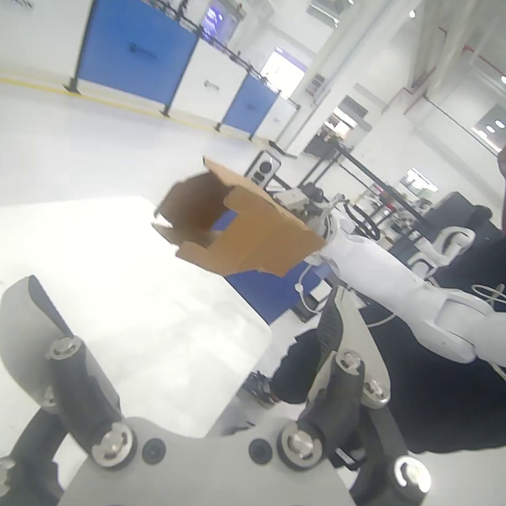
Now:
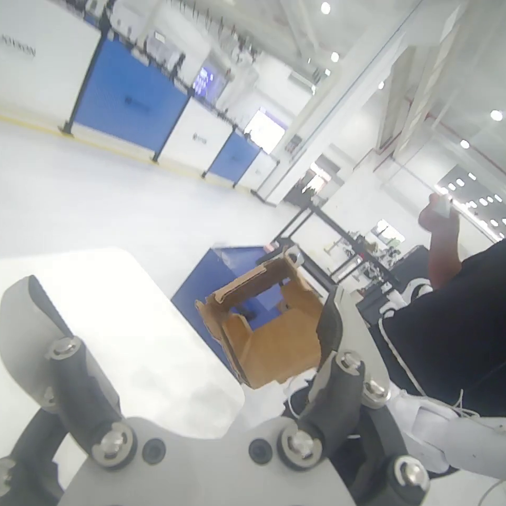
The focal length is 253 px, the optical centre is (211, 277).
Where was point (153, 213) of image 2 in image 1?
[168, 170]
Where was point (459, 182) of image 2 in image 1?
[499, 124]
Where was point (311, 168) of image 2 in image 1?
[334, 113]
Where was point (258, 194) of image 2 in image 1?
[277, 145]
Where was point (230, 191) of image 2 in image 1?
[247, 144]
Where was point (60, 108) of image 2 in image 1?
[63, 64]
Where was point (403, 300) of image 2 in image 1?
[434, 250]
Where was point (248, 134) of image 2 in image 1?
[264, 77]
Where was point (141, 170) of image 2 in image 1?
[150, 125]
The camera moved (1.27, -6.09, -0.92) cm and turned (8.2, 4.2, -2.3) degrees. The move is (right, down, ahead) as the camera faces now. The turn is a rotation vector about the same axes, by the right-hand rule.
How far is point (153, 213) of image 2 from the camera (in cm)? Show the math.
Match in image 1: (168, 170)
Lens distortion: small
Corrected for the turn = (168, 170) rotated by (-8.2, -4.2, 2.3) degrees = (155, 207)
Parallax in y = 207 − 213 = -6 px, too small to triangulate
Depth by eye ≈ 274.2 cm
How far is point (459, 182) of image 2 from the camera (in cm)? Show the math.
Match in image 1: (499, 124)
Lens distortion: too large to triangulate
Depth by eye ≈ 529.9 cm
